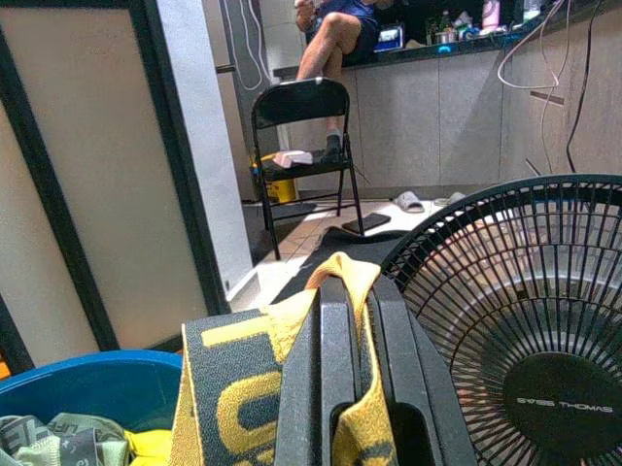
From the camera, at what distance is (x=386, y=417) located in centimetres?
6.7

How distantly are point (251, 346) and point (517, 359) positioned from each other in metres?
0.271

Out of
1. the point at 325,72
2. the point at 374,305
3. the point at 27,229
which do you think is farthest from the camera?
the point at 325,72

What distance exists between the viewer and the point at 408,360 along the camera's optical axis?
0.246 feet

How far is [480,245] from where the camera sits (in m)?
0.287

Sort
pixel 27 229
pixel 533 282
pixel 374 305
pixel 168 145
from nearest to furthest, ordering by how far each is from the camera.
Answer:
pixel 374 305 → pixel 533 282 → pixel 27 229 → pixel 168 145

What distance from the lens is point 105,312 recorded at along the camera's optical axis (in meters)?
0.987

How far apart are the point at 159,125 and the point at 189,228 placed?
280 millimetres

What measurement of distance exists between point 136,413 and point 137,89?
847 millimetres

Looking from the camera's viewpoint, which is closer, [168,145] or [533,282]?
[533,282]

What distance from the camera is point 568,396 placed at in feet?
0.915

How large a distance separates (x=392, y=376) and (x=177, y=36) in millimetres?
1145

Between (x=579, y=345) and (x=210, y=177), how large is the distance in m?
1.013

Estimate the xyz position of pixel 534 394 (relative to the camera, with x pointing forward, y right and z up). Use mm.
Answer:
(288, 164, -122)

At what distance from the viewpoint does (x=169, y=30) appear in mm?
998

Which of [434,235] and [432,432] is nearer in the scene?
[432,432]

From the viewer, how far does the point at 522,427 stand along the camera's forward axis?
29.3 cm

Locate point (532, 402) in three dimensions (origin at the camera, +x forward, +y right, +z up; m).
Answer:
(0.289, 0.163, -0.128)

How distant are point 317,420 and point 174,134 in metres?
1.054

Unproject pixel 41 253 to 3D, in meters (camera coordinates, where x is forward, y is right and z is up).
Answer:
(0.842, -0.577, -0.053)

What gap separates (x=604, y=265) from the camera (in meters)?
0.275

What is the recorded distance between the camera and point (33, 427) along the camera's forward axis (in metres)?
0.299

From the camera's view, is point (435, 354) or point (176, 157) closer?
point (435, 354)
